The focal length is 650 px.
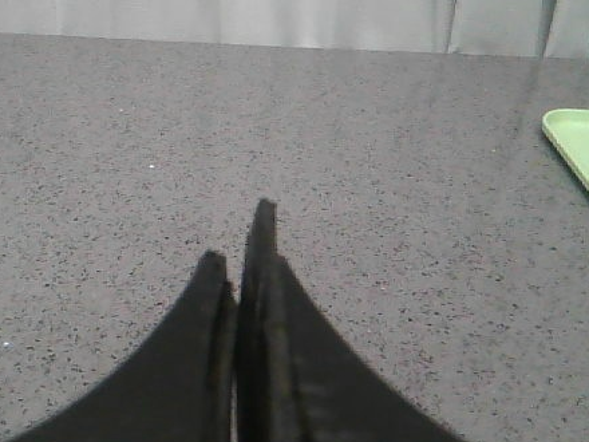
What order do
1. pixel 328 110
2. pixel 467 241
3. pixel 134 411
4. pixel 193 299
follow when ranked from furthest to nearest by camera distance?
pixel 328 110, pixel 467 241, pixel 193 299, pixel 134 411

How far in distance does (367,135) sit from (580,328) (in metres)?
0.243

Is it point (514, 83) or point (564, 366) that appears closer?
point (564, 366)

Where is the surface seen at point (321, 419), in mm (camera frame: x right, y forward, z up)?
(3, 72, -20)

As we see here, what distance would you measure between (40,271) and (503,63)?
559mm

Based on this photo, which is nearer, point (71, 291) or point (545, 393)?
point (545, 393)

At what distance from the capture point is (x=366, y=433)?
0.070 meters

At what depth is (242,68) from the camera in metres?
0.679

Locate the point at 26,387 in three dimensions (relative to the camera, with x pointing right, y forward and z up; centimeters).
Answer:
(-13.2, 32.6, -8.1)

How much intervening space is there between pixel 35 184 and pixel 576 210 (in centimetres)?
39.4

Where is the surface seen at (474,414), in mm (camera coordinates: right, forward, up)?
(86, 337, -92)

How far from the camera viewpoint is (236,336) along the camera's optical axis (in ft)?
0.375

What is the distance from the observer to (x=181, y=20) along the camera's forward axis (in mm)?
723

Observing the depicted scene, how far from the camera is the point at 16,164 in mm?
493

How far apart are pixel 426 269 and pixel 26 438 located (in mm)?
378

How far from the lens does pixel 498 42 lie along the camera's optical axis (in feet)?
2.461

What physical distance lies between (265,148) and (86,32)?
322 mm

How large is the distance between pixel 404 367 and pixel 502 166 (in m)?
0.245

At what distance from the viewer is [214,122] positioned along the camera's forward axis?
0.573 m

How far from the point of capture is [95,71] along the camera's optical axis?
2.130 ft

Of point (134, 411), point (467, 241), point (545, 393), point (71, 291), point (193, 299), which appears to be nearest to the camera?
point (134, 411)

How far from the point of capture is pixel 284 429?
7.5cm

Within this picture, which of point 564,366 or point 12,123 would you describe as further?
point 12,123
